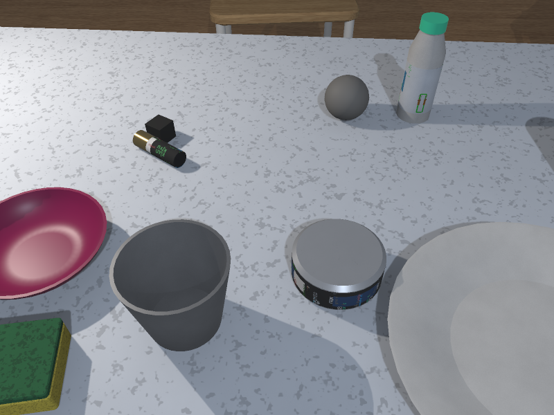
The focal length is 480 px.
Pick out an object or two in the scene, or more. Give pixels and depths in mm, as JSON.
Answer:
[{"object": "bottle", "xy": [423, 69], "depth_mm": 567}, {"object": "battery", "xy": [159, 149], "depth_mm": 558}, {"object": "bowl", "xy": [47, 239], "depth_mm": 481}, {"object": "can", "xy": [338, 263], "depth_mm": 418}]

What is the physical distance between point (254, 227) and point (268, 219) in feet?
0.06

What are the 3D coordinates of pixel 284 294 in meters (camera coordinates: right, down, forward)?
(0.007, 0.080, 0.438)

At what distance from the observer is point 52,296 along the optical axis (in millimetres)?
438

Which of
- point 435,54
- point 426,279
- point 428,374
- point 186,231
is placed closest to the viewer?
point 428,374

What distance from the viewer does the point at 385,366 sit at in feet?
1.27

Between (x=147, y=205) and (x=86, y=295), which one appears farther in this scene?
(x=147, y=205)

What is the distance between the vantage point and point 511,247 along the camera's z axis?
1.496ft

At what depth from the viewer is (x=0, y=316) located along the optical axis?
1.390 ft

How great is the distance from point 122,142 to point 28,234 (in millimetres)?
168

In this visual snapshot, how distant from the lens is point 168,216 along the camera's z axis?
0.51 meters

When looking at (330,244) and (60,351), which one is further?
(330,244)

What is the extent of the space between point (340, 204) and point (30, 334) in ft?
1.04

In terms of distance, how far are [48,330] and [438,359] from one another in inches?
12.31

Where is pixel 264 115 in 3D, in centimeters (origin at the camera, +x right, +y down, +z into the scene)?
(-1.6, -12.3, 63.7)

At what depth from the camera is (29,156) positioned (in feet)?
1.90

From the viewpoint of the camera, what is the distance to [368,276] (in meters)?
0.41

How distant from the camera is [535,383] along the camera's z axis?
0.37 meters
